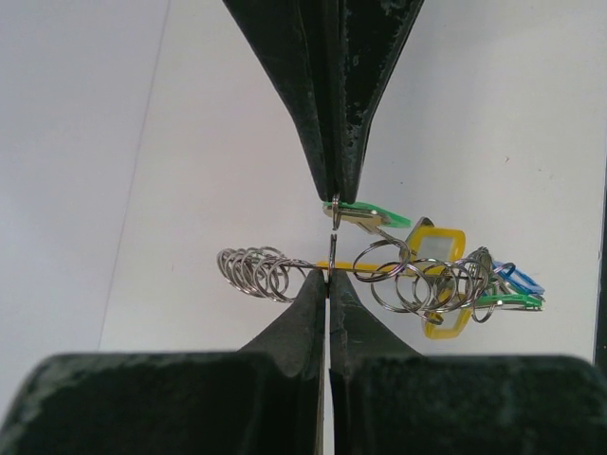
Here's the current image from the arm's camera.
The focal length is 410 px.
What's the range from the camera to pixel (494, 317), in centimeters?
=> 30.7 cm
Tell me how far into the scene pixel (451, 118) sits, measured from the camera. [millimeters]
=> 362 mm
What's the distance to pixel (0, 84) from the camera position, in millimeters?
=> 602 mm
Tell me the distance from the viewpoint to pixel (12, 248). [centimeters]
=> 61.9 cm
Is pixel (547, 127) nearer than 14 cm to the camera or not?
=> no
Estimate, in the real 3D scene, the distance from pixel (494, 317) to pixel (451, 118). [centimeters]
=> 17.8 cm
